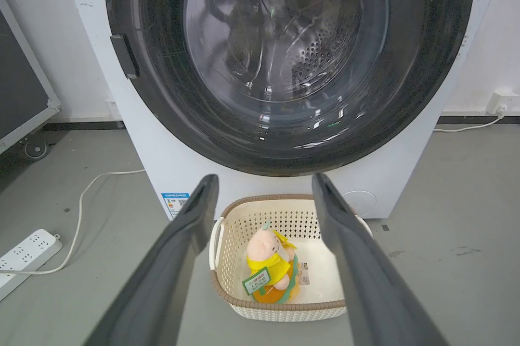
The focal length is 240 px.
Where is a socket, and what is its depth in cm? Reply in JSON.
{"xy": [503, 97], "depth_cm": 93.0}
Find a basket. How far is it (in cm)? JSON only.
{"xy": [319, 304], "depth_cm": 37.4}
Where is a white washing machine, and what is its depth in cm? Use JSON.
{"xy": [272, 90], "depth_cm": 45.4}
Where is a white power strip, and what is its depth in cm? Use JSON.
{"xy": [41, 246], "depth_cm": 60.3}
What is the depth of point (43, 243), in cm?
61.1
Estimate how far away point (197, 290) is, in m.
0.535
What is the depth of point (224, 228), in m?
0.497
